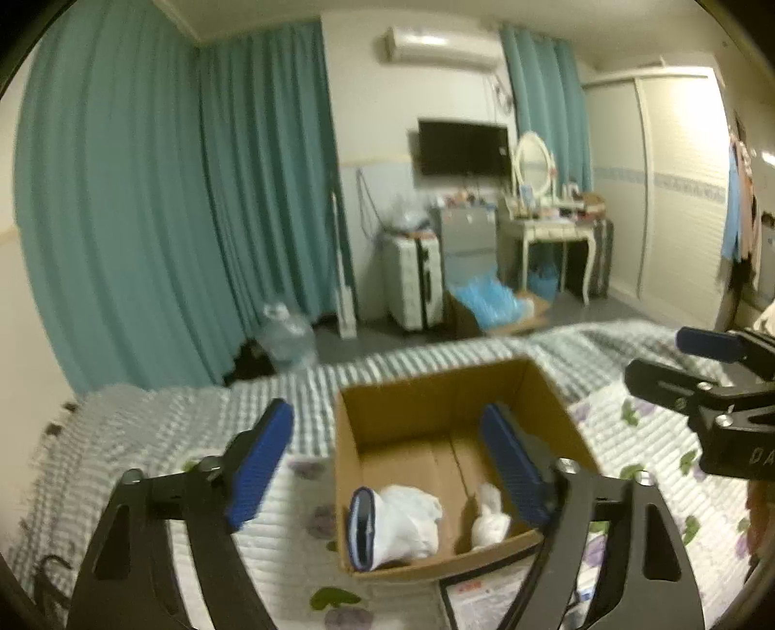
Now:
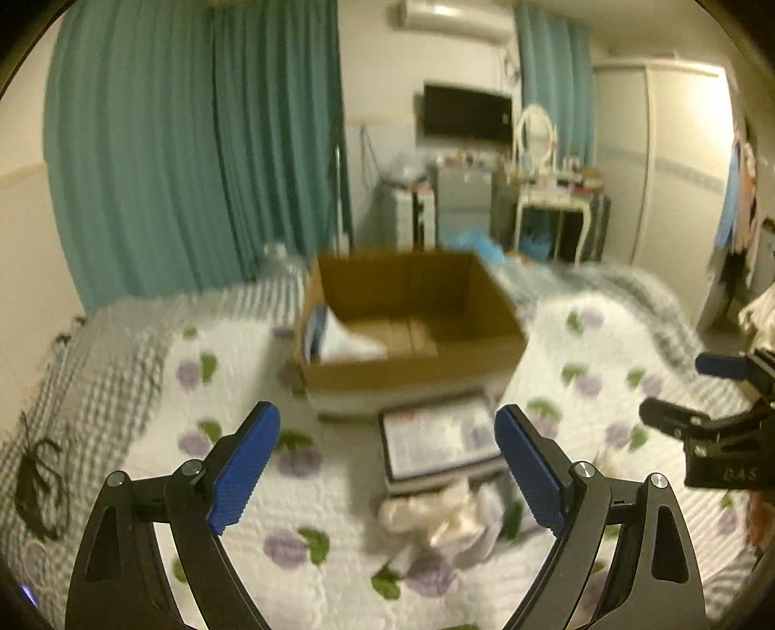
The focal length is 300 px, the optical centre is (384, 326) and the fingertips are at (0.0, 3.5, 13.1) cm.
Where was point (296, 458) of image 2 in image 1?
[343, 617]
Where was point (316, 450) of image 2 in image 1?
[365, 608]
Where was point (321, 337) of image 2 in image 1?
[371, 531]
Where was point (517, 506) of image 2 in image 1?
out of view
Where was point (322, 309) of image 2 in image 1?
[367, 495]
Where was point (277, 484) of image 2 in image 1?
out of view
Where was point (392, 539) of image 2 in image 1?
out of view
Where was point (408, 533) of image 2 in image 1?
out of view
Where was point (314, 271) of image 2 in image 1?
[337, 402]
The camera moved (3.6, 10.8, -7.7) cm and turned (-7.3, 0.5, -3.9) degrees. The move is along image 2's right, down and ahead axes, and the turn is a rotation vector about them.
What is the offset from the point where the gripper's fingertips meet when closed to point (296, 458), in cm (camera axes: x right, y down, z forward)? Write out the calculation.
Same point in image 1: (343, 617)
Lens distortion: too large to triangulate
Estimated depth: about 29.4 cm
Right of the camera: about -9.7 cm
Down from the camera: about 14.5 cm
Offset = (right, down, depth) - fingertips = (-9.7, 14.5, 29.4) - (0.0, 3.5, 13.1) = (-9.7, 11.0, 16.3) cm
If I closed now, would that point be between the fingertips? no
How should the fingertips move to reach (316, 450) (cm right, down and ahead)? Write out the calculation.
Same point in image 1: (365, 608)
Lens distortion: too large to triangulate
Estimated depth: about 30.2 cm
Right of the camera: about -7.5 cm
Down from the camera: about 13.7 cm
Offset = (right, down, depth) - fingertips = (-7.5, 13.7, 30.2) - (0.0, 3.5, 13.1) = (-7.5, 10.2, 17.1) cm
If I closed now, would that point be between the fingertips? no
